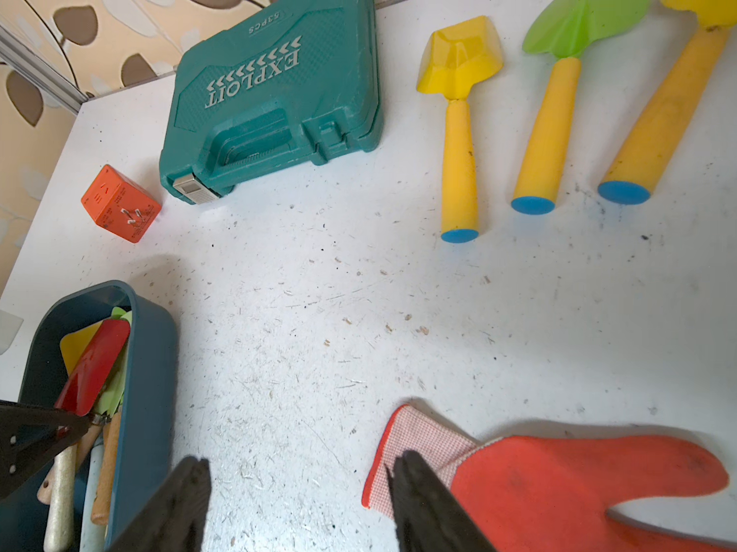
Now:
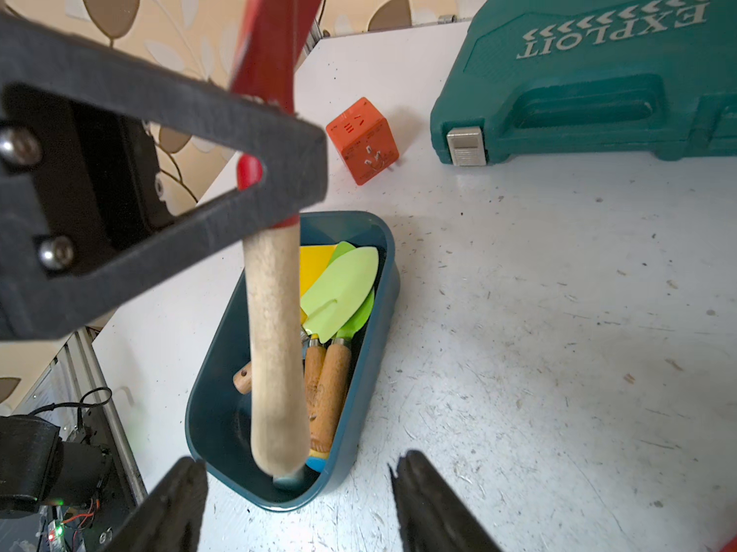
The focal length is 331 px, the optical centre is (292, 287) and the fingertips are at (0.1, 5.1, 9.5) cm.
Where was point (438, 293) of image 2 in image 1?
[207, 323]
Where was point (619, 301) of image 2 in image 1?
[313, 284]
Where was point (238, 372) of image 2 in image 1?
[41, 486]
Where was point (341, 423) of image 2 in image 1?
[115, 490]
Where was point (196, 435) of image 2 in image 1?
out of view
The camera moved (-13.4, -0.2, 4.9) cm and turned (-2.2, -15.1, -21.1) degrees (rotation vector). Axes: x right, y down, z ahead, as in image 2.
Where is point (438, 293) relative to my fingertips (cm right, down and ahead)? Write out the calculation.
Match in image 1: (207, 323)
Lens distortion: small
Corrected for the turn = (207, 323) rotated by (2.2, 15.1, 21.1) degrees = (290, 293)
Shift in x = 290 - 438 = -148 px
Pixels from centre = 290 - 292 = -2 px
Depth = (focal length * move right - pixels from centre * move ahead) / shift = (331 * (-13.4) - (-2) * 4.9) / (-148) = (-4435.4 - (-9.8)) / (-148) = -4425.6 / (-148) = 29.9 cm
Right of the camera = (x - centre x) * depth / focal length = (438 - 292) * 29.9 / 331 = 13.2 cm
Down from the camera = (y - centre y) * depth / focal length = (293 - 287) * 29.9 / 331 = 0.5 cm
Offset = (right, down, depth) - fingertips = (13.2, 0.5, 29.9) - (0.1, 5.1, 9.5) = (13.1, -4.6, 20.4) cm
If I closed now, would that point be between the fingertips? no
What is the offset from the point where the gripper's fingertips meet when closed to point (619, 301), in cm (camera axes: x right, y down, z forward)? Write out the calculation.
Match in image 1: (313, 284)
Lens distortion: small
Corrected for the turn = (313, 284) rotated by (2.2, 15.1, 21.1) degrees = (404, 296)
Shift in x = 404 - 619 = -215 px
Pixels from centre = 404 - 292 = 112 px
Depth = (focal length * move right - pixels from centre * move ahead) / shift = (331 * (-13.4) - 112 * 4.9) / (-215) = (-4435.4 - 548.8) / (-215) = -4984.2 / (-215) = 23.2 cm
Right of the camera = (x - centre x) * depth / focal length = (619 - 292) * 23.2 / 331 = 22.9 cm
Down from the camera = (y - centre y) * depth / focal length = (301 - 287) * 23.2 / 331 = 1.0 cm
Offset = (right, down, depth) - fingertips = (22.9, 1.0, 23.2) - (0.1, 5.1, 9.5) = (22.8, -4.1, 13.7) cm
If I closed now, would that point be between the fingertips? no
